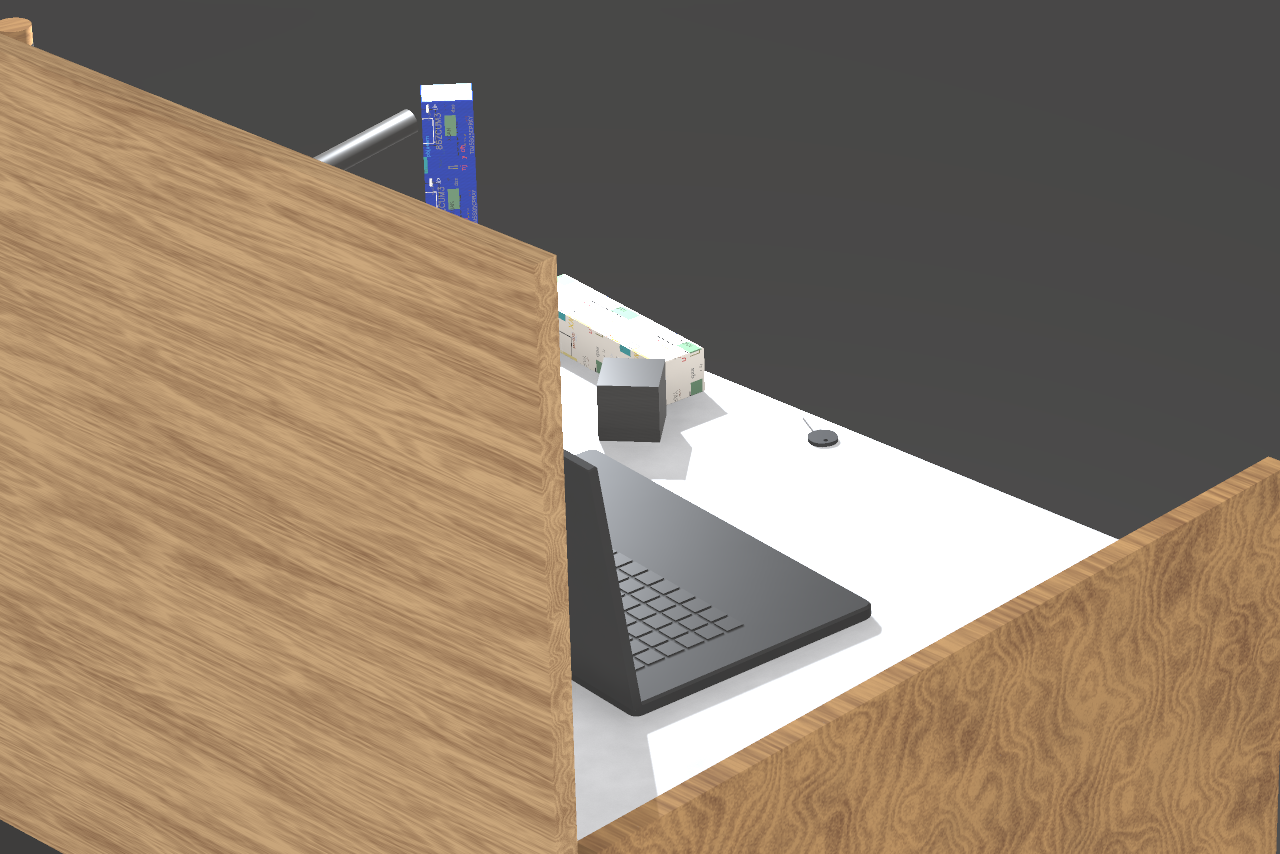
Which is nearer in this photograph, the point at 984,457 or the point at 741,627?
the point at 741,627

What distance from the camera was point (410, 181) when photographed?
6.542 metres

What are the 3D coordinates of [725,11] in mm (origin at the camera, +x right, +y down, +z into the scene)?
(113, -547, 6998)

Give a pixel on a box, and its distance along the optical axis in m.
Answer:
(624, 337), 4.354 m

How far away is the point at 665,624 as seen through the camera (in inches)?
156.67

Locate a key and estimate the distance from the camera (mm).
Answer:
(819, 434), 4270 mm

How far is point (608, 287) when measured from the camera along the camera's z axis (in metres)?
6.259

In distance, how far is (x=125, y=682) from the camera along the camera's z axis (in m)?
3.760

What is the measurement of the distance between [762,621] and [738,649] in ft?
0.150

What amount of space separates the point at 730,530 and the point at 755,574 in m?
0.074

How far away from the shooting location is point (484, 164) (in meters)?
6.582

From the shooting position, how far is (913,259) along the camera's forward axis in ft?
20.692

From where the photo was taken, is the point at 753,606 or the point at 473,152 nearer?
the point at 753,606

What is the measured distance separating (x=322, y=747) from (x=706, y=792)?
26.7cm

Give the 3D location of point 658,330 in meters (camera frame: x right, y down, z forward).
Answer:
(0.015, -0.079, 4.364)

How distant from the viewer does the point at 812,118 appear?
6682 mm

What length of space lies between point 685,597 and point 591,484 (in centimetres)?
27.2

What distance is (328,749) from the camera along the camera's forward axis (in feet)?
11.851

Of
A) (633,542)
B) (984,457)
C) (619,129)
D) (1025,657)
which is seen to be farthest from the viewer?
(619,129)
